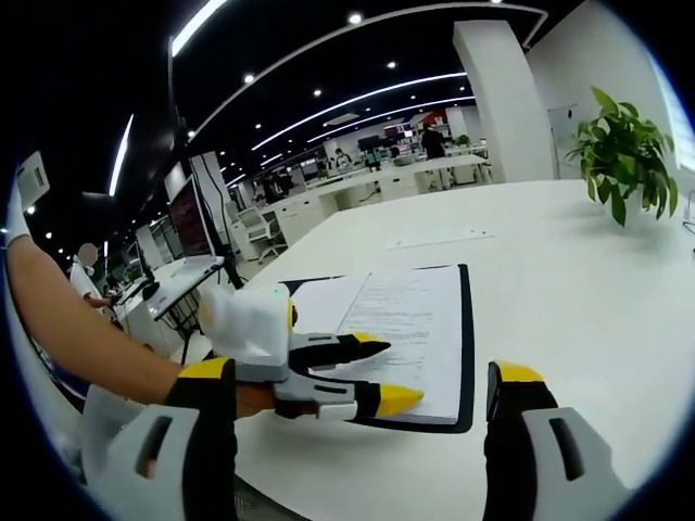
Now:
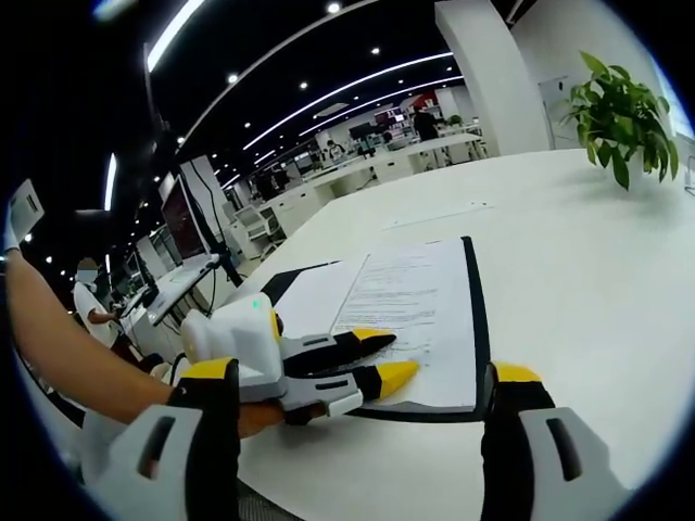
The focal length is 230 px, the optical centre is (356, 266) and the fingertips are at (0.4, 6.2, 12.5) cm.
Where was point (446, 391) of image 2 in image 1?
[435, 403]
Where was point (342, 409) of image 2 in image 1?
[338, 416]
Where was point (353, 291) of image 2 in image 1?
[353, 308]
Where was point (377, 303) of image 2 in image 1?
[375, 321]
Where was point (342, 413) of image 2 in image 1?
[339, 419]
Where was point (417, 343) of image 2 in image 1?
[411, 359]
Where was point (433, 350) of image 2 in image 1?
[425, 367]
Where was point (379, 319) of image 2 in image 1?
[376, 335]
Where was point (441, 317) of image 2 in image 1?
[434, 339]
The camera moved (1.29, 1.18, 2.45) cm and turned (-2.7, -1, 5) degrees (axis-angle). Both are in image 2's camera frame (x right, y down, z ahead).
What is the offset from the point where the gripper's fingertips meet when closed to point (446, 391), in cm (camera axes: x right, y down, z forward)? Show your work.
In image 1: (435, 403)
Lens distortion: too large to triangulate
Estimated depth ≈ 16.6 cm
Right of the camera ≈ 7.8 cm
Down from the camera ≈ 10.8 cm
Offset = (right, down, depth) - fingertips = (7.8, 10.8, 16.6) - (0.4, 6.2, 12.5) = (7.4, 4.6, 4.1) cm
Between the fingers? no
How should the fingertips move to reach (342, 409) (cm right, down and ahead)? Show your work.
In image 1: (338, 416)
Lens distortion: too large to triangulate
Estimated depth ≈ 15.7 cm
Right of the camera ≈ -1.1 cm
Down from the camera ≈ 11.4 cm
Offset = (right, down, depth) - fingertips = (-1.1, 11.4, 15.7) - (0.4, 6.2, 12.5) = (-1.5, 5.2, 3.2) cm
Between the fingers? no
